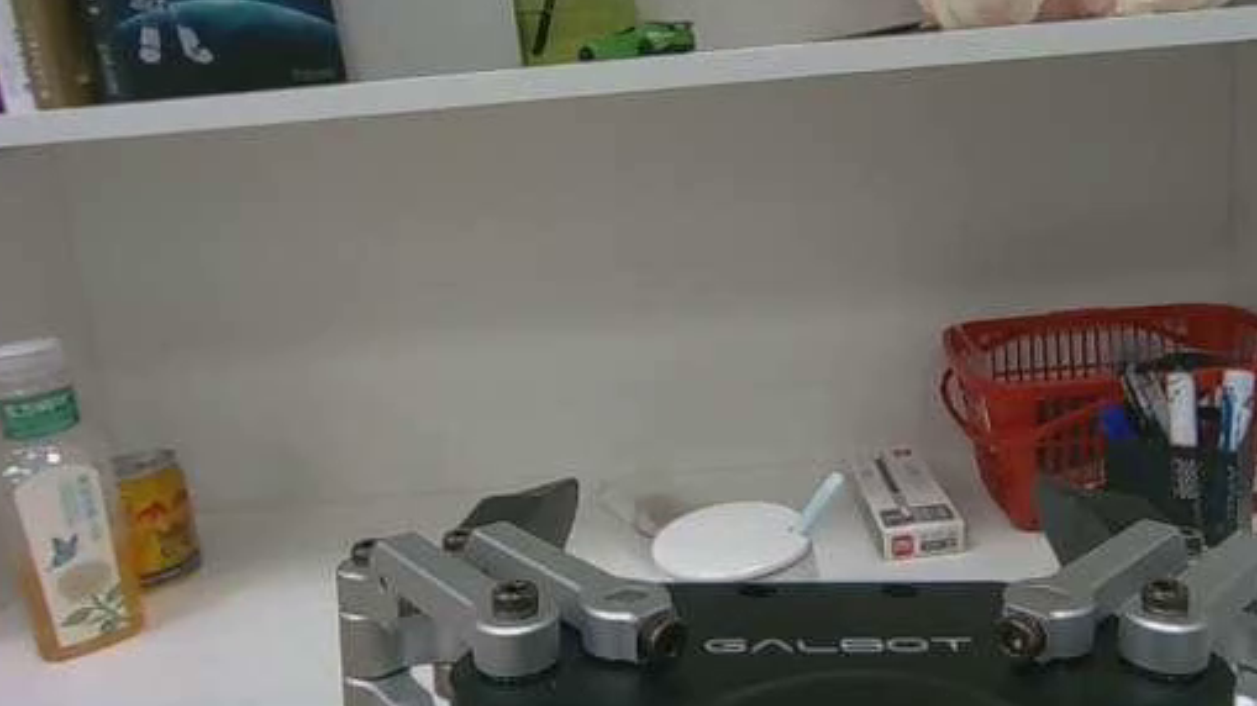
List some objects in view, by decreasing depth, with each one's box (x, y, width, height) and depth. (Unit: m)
- yellow can: [114, 449, 89, 136], 0.698 m
- small white box: [850, 447, 116, 113], 0.679 m
- green toy car: [578, 22, 118, 40], 0.585 m
- black pen holder: [1104, 439, 151, 109], 0.537 m
- white round lid: [652, 504, 158, 79], 0.504 m

